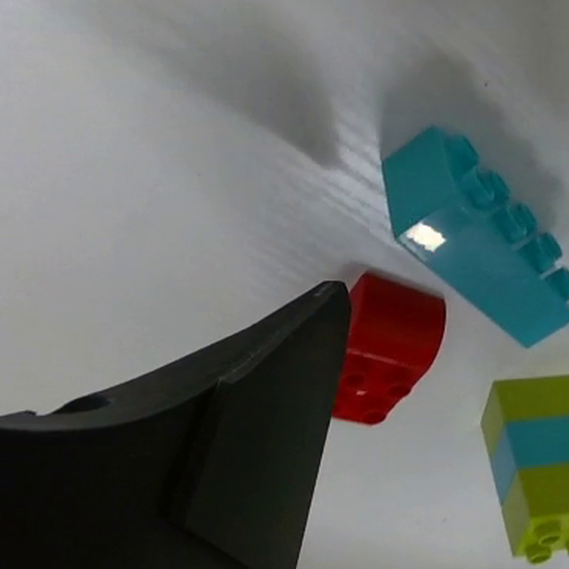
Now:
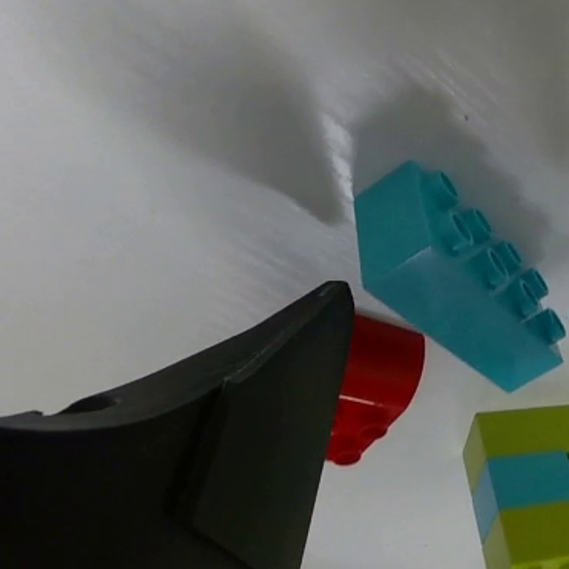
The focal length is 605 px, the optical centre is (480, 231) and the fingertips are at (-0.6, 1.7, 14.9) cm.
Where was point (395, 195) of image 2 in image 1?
[421, 156]
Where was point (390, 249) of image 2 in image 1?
[417, 205]
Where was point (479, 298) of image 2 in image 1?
[500, 251]
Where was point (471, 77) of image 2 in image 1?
[490, 45]
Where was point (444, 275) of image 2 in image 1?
[467, 224]
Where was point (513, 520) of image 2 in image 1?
[531, 478]
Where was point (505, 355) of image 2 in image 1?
[524, 309]
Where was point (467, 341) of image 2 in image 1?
[488, 294]
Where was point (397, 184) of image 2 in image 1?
[423, 147]
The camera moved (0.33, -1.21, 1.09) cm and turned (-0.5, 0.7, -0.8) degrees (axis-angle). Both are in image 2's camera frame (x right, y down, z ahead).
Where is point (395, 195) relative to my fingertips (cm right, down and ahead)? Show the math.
Match in image 1: (421, 156)
Lens distortion: small
Corrected for the turn = (421, 156) rotated by (0.5, -0.7, 0.8) degrees = (415, 150)
Shift in y = 150 − 195 = -45 px
Pixels from centre = 150 − 231 = -81 px
Depth = (focal length × move down − pixels from centre × move ahead) / shift = (605 × (-1.21) − (-81) × 1.09) / (-45) = (-732.05 − (-88.29)) / (-45) = -643.76 / (-45) = 14.3 cm
Right of the camera = (x − centre x) × depth / focal length = (395 − 480) × 14.3 / 605 = -2.0 cm
Down from the camera = (y − centre y) × depth / focal length = (195 − 231) × 14.3 / 605 = -0.9 cm
Offset = (right, down, depth) − fingertips = (-2.0, -0.9, 14.3) − (-0.6, 1.7, 14.9) = (-1.4, -2.6, -0.6) cm
Between the fingers? no
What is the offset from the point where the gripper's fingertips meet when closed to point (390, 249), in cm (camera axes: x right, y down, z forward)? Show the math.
Match in image 1: (417, 205)
Lens distortion: small
Corrected for the turn = (417, 205) rotated by (0.5, -0.7, 0.8) degrees = (410, 199)
Shift in y = 199 − 249 = -50 px
Pixels from centre = 199 − 231 = -32 px
Depth = (focal length × move down − pixels from centre × move ahead) / shift = (605 × (-1.21) − (-32) × 1.09) / (-50) = (-732.05 − (-34.88)) / (-50) = -697.17 / (-50) = 13.9 cm
Right of the camera = (x − centre x) × depth / focal length = (390 − 480) × 13.9 / 605 = -2.1 cm
Down from the camera = (y − centre y) × depth / focal length = (249 − 231) × 13.9 / 605 = 0.4 cm
Offset = (right, down, depth) − fingertips = (-2.1, 0.4, 13.9) − (-0.6, 1.7, 14.9) = (-1.5, -1.3, -1.0) cm
Between the fingers? maybe
